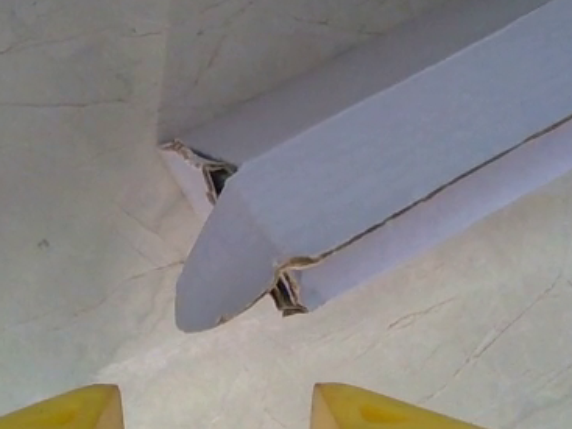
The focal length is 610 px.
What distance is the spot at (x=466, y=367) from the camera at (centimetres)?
29.0
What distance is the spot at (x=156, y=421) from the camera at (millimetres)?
253
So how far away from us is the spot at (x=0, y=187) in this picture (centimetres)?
21.6
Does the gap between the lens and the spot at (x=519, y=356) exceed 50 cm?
Nope
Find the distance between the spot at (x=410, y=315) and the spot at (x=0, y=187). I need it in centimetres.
17.8
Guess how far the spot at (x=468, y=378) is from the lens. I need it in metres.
0.291
